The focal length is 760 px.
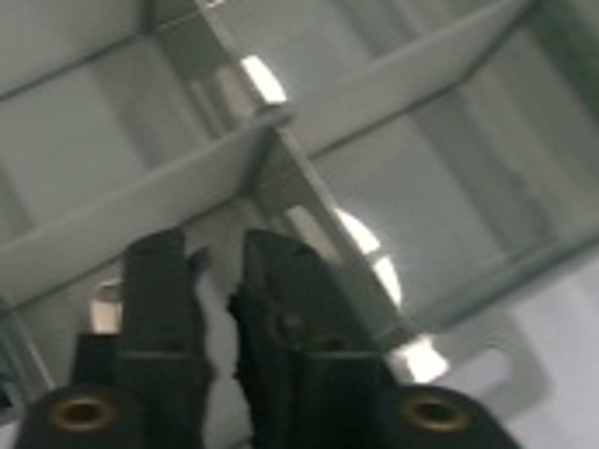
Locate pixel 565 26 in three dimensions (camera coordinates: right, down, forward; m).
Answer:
(0.051, -0.039, 0.163)

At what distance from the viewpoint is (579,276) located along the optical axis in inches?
7.68

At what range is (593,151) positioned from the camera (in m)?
0.202

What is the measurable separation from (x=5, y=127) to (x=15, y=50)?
2.1cm

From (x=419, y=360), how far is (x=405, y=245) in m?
0.051

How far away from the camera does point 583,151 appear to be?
20.2 centimetres

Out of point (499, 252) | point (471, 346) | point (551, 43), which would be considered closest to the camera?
point (471, 346)

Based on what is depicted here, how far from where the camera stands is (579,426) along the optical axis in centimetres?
18.4

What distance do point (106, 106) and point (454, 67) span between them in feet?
0.266

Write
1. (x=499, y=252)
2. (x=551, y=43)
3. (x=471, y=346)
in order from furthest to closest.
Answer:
(x=499, y=252), (x=551, y=43), (x=471, y=346)

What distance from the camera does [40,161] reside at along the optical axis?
0.559 ft

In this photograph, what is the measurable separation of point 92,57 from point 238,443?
0.097 meters

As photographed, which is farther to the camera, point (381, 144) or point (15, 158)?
point (381, 144)

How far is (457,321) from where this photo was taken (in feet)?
0.458

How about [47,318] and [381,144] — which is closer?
[47,318]

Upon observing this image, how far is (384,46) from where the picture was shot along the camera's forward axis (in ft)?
0.657

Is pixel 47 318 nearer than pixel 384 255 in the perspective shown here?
Yes

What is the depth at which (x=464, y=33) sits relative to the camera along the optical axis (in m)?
0.162

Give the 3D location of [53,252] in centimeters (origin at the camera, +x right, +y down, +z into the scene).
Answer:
(-4.6, 0.5, 13.7)

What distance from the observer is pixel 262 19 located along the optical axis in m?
0.195

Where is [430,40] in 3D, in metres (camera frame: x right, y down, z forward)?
(0.024, -0.036, 0.155)

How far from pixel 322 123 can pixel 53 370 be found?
0.078m

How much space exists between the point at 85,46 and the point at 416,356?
103 millimetres
